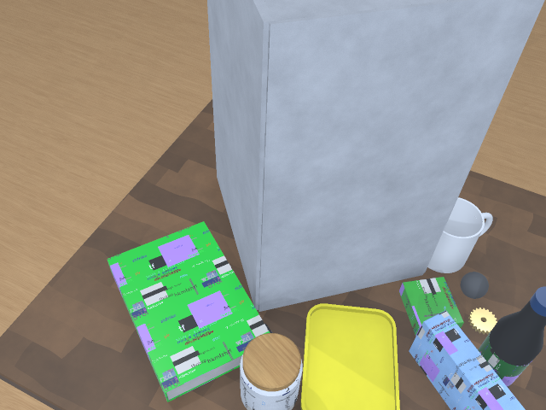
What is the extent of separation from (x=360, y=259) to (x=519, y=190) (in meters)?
0.422

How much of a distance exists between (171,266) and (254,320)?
16.3 centimetres

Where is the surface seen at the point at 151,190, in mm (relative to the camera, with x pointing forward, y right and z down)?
(1037, -223, -27)

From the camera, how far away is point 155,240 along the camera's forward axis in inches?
36.29

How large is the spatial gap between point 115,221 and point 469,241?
59.1cm

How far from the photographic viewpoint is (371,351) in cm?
84.4

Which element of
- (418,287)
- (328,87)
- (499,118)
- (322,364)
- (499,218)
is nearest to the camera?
(328,87)

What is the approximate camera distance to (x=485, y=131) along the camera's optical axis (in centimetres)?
69.4

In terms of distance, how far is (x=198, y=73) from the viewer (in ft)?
8.813

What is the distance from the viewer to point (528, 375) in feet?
2.731

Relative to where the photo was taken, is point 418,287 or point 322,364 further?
point 418,287

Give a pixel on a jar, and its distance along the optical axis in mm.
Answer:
(270, 373), 705 mm

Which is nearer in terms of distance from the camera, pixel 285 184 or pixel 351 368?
pixel 285 184

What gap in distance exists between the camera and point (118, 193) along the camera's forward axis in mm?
2182

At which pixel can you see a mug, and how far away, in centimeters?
(459, 248), 88.9 centimeters

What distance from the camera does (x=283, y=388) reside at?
0.703 metres

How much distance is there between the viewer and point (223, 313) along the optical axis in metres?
0.840

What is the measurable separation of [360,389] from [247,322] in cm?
18.7

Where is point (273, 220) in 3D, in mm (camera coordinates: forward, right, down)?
(715, 1, 20)
